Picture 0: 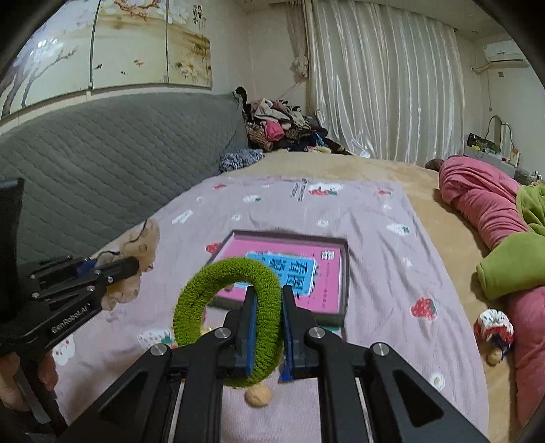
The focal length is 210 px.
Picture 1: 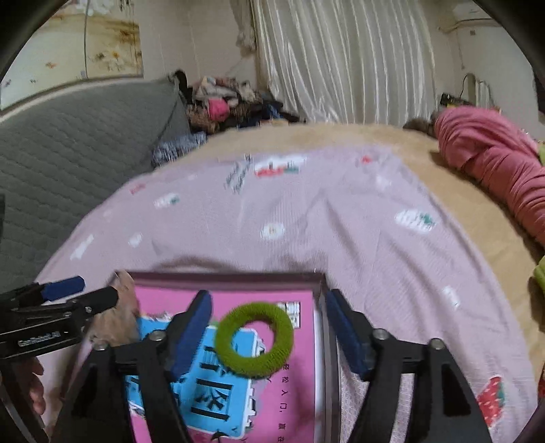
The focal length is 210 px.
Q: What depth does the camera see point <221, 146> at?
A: 36.8 inches.
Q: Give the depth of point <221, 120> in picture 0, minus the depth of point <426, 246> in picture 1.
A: 42.9 inches.
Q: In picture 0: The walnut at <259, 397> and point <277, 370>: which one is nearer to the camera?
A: The walnut at <259, 397>.
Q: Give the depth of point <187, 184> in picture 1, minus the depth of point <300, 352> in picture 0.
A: 17.8 inches.
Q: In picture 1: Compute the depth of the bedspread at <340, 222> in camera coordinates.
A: 11.7 inches.
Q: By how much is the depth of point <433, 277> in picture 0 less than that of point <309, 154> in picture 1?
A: 8.9 inches.
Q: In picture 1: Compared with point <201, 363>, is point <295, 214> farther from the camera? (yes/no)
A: Yes.
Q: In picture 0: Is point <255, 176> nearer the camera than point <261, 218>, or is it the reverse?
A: Point <261, 218>.
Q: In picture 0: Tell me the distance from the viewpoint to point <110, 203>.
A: 24.5 inches.
